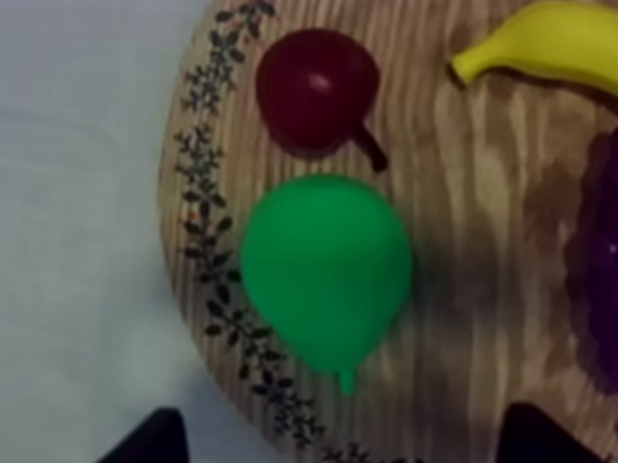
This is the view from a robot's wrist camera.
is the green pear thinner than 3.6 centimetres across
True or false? false
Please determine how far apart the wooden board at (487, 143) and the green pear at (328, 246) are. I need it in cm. 9.4 centimetres
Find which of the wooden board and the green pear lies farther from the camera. the wooden board
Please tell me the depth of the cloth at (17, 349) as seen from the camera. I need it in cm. 32.9 centimetres
